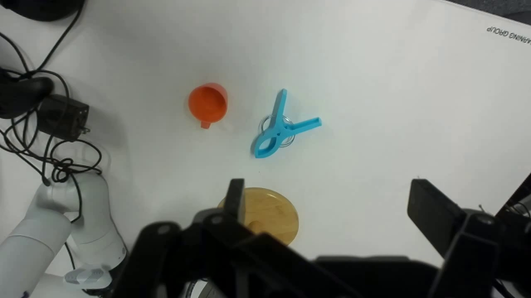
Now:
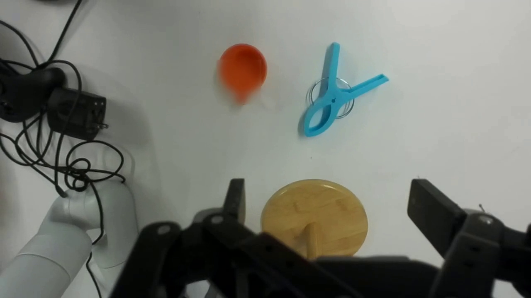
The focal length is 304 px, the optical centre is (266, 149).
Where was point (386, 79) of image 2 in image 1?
[321, 124]
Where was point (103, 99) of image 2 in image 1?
[87, 107]
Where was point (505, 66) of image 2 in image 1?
[409, 123]
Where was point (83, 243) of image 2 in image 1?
[65, 226]
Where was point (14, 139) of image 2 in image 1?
[3, 131]
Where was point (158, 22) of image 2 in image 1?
[139, 53]
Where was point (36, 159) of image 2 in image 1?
[22, 149]
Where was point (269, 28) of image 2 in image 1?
[233, 71]
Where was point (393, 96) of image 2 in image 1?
[326, 134]
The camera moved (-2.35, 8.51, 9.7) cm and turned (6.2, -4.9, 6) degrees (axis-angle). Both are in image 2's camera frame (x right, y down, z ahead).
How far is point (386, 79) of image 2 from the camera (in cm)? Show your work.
Same point in image 1: (321, 124)
Lens distortion: small
Without the rotation = (321, 124) rotated by (-6.2, 4.9, -6) degrees = (347, 150)
Shift in y = 150 - 79 = 71 px
Pixels from centre = 150 - 149 = 1 px
Depth = (focal length * move down - pixels from centre * move ahead) / shift = (304 * 8.51 - 1 * 9.7) / 71 = (2587.04 - 9.7) / 71 = 2577.34 / 71 = 36.3 cm
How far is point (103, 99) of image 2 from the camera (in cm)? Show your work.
Same point in image 1: (87, 107)
Lens distortion: small
Without the rotation = (87, 107) rotated by (-6.2, 4.9, -6) degrees = (120, 158)
Shift in y = 158 - 99 = 59 px
Pixels from centre = 158 - 149 = 9 px
Depth = (focal length * move down - pixels from centre * move ahead) / shift = (304 * 8.51 - 9 * 9.7) / 59 = (2587.04 - 87.3) / 59 = 2499.74 / 59 = 42.4 cm
